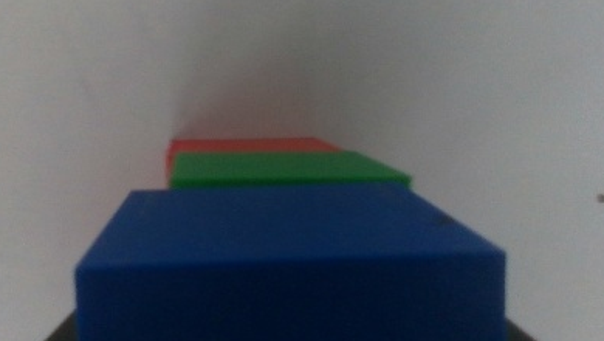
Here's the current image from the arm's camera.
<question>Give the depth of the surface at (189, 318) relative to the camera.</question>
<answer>About 0.086 meters</answer>
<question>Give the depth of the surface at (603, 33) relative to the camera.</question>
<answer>About 0.255 meters</answer>
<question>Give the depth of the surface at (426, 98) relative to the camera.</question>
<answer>About 0.247 meters</answer>
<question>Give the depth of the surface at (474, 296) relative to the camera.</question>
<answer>About 0.093 meters</answer>
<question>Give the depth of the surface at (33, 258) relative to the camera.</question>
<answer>About 0.230 meters</answer>
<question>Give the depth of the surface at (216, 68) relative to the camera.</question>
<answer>About 0.232 meters</answer>
